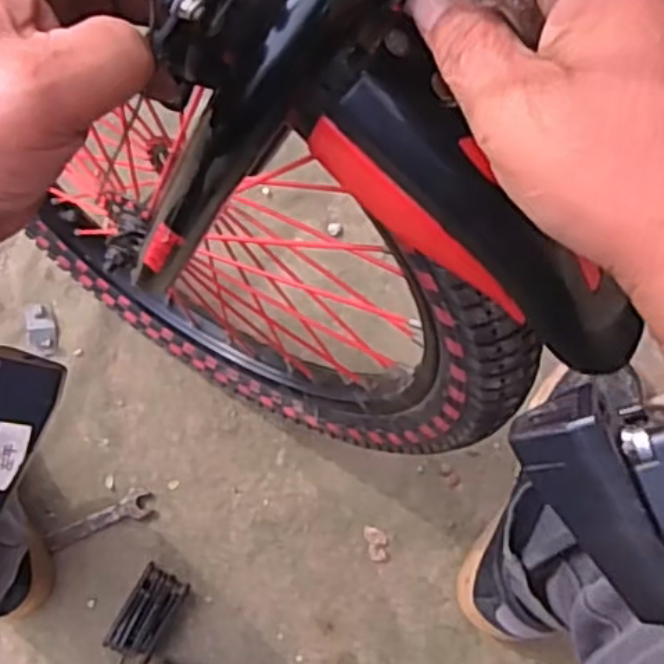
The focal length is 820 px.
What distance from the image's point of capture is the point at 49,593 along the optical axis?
2.423 feet

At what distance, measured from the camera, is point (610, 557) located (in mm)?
266

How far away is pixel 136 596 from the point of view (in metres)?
0.73

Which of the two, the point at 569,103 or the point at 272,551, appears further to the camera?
the point at 272,551

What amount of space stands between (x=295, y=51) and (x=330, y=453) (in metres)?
0.54

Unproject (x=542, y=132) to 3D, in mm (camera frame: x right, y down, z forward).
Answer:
(56, -55, 236)

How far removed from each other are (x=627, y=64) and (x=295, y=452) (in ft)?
1.92

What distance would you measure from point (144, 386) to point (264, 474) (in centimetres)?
14.1

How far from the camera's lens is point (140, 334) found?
0.76 m

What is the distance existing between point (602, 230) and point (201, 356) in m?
0.52

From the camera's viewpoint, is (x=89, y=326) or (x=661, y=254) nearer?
(x=661, y=254)

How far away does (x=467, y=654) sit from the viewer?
29.99 inches

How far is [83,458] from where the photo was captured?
2.467ft

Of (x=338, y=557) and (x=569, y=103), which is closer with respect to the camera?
(x=569, y=103)

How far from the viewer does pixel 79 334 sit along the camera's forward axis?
75.8 cm

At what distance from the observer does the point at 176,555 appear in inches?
29.71

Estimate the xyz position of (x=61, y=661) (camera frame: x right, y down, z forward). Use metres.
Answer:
(-0.255, 0.308, 0.736)

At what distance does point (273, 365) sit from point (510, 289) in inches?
13.00

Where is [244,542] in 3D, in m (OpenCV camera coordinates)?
(-0.086, 0.197, 0.761)

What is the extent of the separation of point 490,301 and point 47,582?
55.5 centimetres

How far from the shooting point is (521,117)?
240mm
